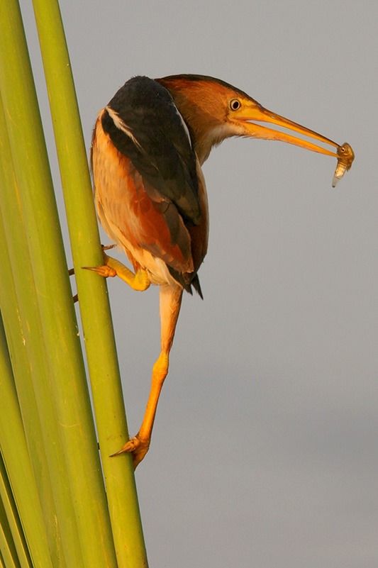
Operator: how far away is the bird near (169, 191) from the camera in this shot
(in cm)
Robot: 57.3 centimeters
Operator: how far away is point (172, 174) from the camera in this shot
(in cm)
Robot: 57.9 centimeters
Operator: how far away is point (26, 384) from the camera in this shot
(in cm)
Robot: 45.0 centimeters
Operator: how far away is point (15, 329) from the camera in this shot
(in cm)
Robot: 45.0 centimeters
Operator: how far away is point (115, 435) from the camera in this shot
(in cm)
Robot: 45.5 centimeters
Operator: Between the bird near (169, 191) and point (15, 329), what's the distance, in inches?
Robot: 5.7 inches
